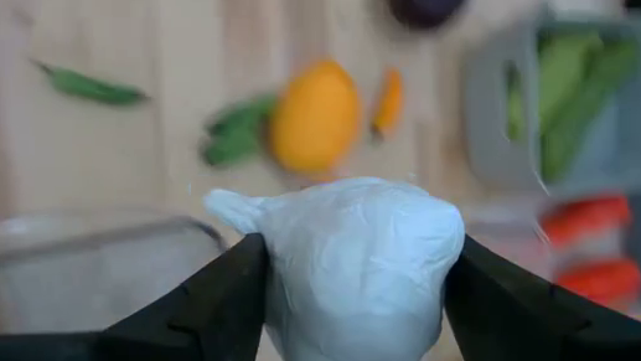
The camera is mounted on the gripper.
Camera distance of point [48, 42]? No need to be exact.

25 centimeters

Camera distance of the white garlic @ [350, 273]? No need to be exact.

7 centimeters

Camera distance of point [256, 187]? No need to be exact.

30 centimeters

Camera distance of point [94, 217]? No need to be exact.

26 centimeters

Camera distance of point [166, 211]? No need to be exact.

28 centimeters

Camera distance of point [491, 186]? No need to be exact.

36 centimeters

